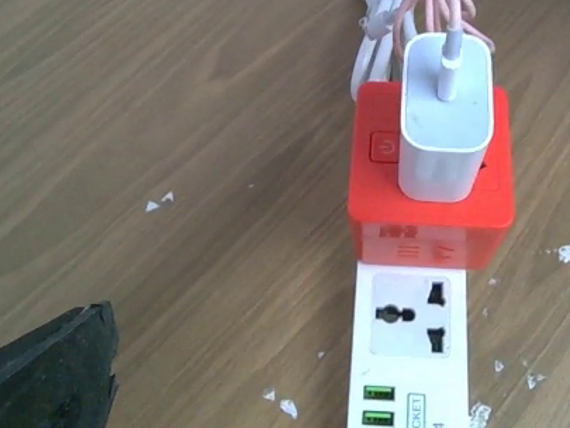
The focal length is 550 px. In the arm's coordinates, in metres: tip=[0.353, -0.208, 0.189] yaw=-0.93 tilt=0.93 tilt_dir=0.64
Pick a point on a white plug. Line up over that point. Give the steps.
White plug: pixel (446, 135)
Spot straight below the gripper: (372, 391)
Offset right in the image ≈ 0.022 m
Offset up in the image ≈ 0.063 m
Image right, in the arm's axes = (cos(yaw), sin(yaw)) = (cos(-0.93), sin(-0.93)) = (0.598, -0.802)
Image up, in the arm's axes = (-sin(yaw), cos(yaw)) = (0.802, 0.598)
Move = offset right × image right + offset up × image up = 0.022 × (0.598, -0.802) + 0.063 × (0.802, 0.598) = (0.064, 0.020) m
Target = tip + move = (0.353, -0.208) + (0.064, 0.020) = (0.417, -0.188) m
Distance to move = √(0.064² + 0.020²) = 0.067 m
Lined up before moving (within 0.02 m)? 0.067 ≥ 0.02, so no
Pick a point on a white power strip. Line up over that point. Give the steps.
White power strip: pixel (408, 338)
Spot straight below the gripper: (372, 391)
Offset right in the image ≈ 0.016 m
Offset up in the image ≈ 0.021 m
Image right, in the arm's axes = (cos(yaw), sin(yaw)) = (cos(-0.93), sin(-0.93)) = (0.598, -0.802)
Image up, in the arm's axes = (-sin(yaw), cos(yaw)) = (0.802, 0.598)
Move = offset right × image right + offset up × image up = 0.016 × (0.598, -0.802) + 0.021 × (0.802, 0.598) = (0.026, 0.000) m
Target = tip + move = (0.353, -0.208) + (0.026, 0.000) = (0.379, -0.208) m
Distance to move = √(0.026² + 0.000²) = 0.026 m
Lined up before moving (within 0.02 m)? 0.026 ≥ 0.02, so no
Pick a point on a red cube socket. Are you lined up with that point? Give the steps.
Red cube socket: pixel (400, 230)
Spot straight below the gripper: (372, 391)
Offset right in the image ≈ 0.010 m
Offset up in the image ≈ 0.051 m
Image right, in the arm's axes = (cos(yaw), sin(yaw)) = (cos(-0.93), sin(-0.93)) = (0.598, -0.802)
Image up, in the arm's axes = (-sin(yaw), cos(yaw)) = (0.802, 0.598)
Move = offset right × image right + offset up × image up = 0.010 × (0.598, -0.802) + 0.051 × (0.802, 0.598) = (0.047, 0.022) m
Target = tip + move = (0.353, -0.208) + (0.047, 0.022) = (0.400, -0.186) m
Distance to move = √(0.047² + 0.022²) = 0.052 m
Lined up (within 0.02 m)? 0.052 ≥ 0.02, so no
